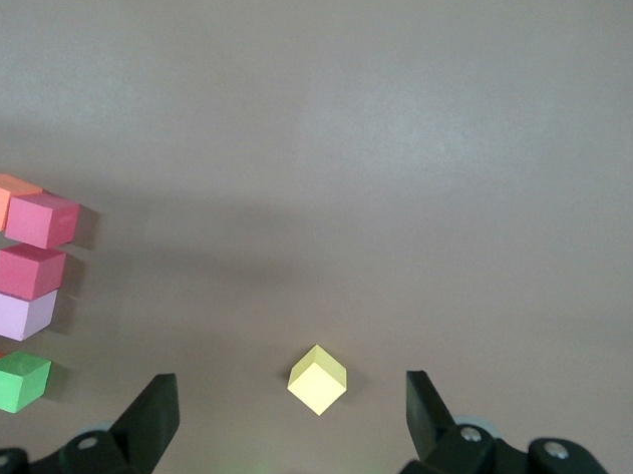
camera range to the spot at pixel (392,320)	59.6 centimeters
depth of the spot at pixel (441,361)	60.5 centimeters
dist the spot at pixel (508,213) to the spot at pixel (441,361)	24.7 centimeters
camera-to-spot at pixel (77,331) distance	62.6 centimeters
distance from camera to the spot at pixel (131,271)	60.2 centimeters
d(the spot at pixel (328,23), the spot at pixel (392,320))	43.6 centimeters
distance camera to the spot at pixel (328,23)	52.2 centimeters
